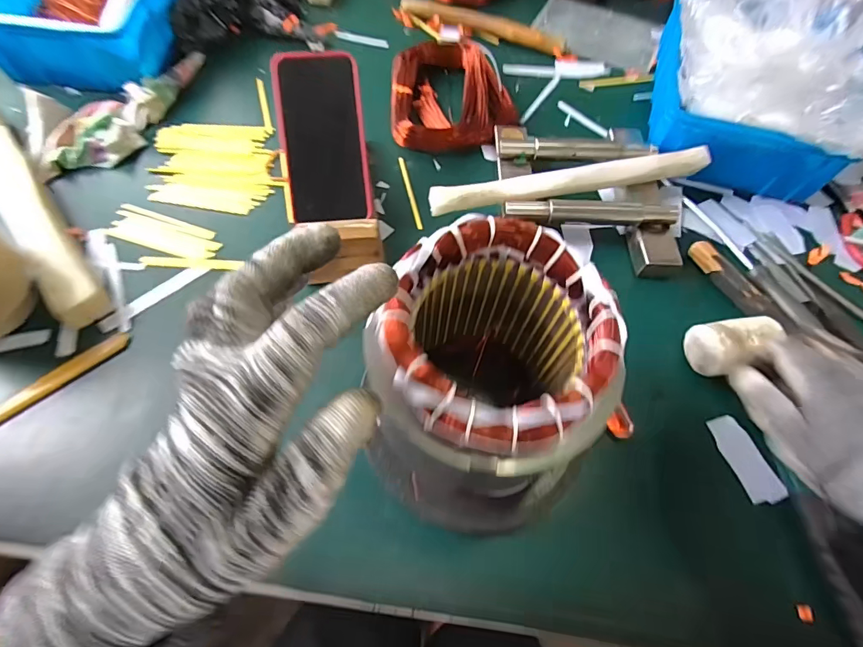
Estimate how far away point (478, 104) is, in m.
0.535
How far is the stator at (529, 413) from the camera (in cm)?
30.5
